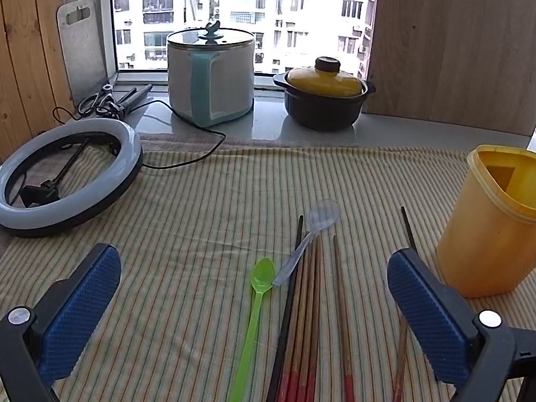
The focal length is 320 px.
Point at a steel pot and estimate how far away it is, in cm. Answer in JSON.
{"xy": [210, 75], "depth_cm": 50.7}
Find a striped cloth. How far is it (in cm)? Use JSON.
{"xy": [171, 235], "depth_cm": 35.4}
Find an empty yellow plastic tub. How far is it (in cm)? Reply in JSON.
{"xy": [507, 222], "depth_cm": 21.0}
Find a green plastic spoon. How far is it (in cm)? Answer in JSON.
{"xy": [252, 329], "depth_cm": 25.9}
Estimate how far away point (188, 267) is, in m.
0.319
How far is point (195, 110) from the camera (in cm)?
53.0
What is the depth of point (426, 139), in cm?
59.4
